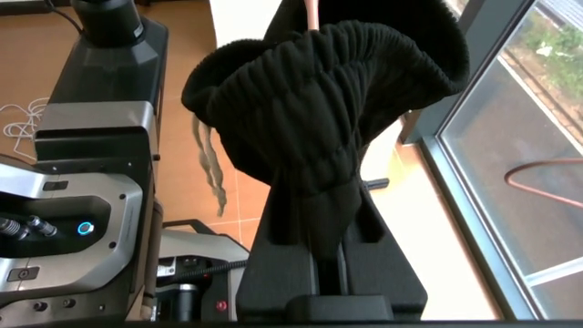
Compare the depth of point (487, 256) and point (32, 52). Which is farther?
Point (32, 52).
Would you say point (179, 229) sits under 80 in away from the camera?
Yes.
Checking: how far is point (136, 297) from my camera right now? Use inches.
Approx. 12.9 in.
